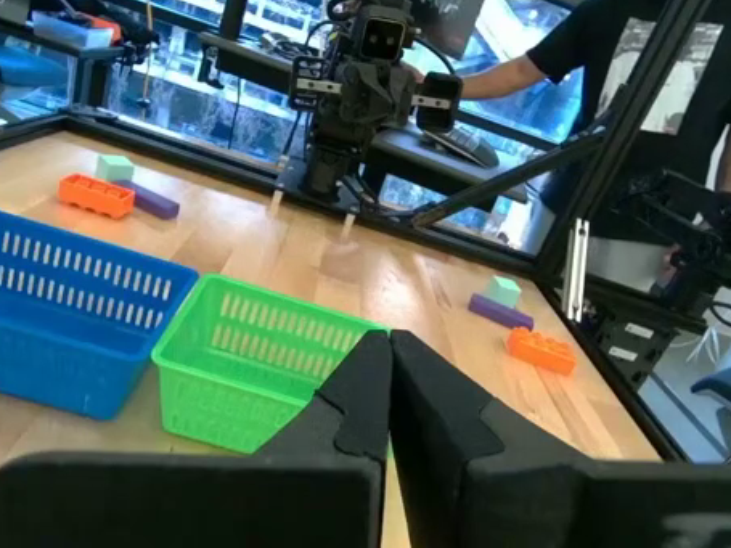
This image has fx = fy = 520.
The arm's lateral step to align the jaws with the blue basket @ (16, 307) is 24 cm to the left.
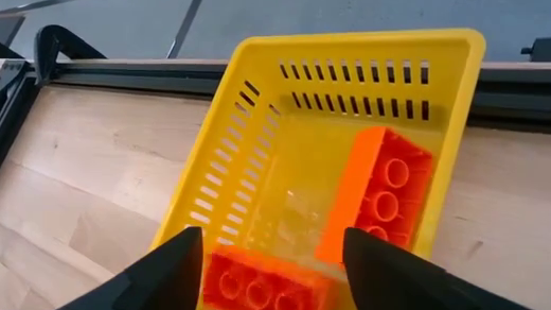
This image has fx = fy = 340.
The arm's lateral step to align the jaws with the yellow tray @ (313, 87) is 3 cm to the right.
